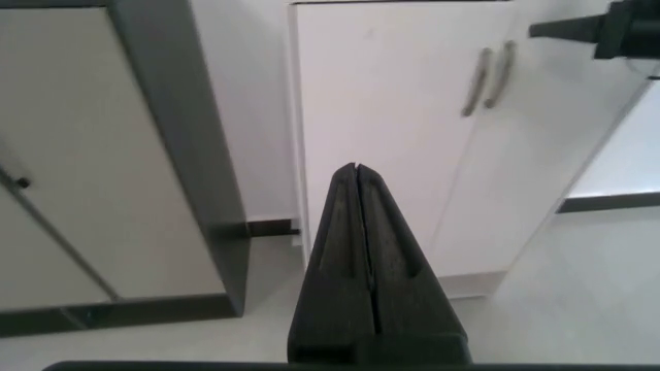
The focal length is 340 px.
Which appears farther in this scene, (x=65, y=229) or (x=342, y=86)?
(x=65, y=229)

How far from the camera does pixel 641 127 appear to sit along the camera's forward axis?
3.422 feet

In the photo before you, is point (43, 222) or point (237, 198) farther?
point (237, 198)

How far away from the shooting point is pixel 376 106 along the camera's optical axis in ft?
1.668

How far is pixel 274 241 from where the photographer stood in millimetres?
1174

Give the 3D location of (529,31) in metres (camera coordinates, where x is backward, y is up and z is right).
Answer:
(-0.445, 0.215, 0.269)

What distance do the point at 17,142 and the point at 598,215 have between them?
169.4 cm

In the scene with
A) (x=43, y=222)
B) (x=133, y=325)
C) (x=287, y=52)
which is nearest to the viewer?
(x=287, y=52)

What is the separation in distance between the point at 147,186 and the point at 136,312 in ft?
1.809

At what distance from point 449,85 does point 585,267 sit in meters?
1.029

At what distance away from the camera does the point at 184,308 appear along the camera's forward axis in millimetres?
940

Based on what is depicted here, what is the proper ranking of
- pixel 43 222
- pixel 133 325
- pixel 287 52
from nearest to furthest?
pixel 287 52 < pixel 43 222 < pixel 133 325

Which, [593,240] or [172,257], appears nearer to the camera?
[172,257]

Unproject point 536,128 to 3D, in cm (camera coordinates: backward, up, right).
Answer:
(-57.5, 10.9, 35.9)

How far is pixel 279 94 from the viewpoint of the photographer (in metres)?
0.822

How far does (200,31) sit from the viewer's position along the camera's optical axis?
2.309ft

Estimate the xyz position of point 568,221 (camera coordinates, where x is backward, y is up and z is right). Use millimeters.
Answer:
(-1254, -110, 904)

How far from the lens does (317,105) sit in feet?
1.633

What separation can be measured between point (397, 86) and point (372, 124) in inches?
2.84

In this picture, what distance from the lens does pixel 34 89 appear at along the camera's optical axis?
442 mm

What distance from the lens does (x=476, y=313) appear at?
1.026 meters

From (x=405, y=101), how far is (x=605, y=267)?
1.106 meters

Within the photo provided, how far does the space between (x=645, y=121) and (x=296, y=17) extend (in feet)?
3.912
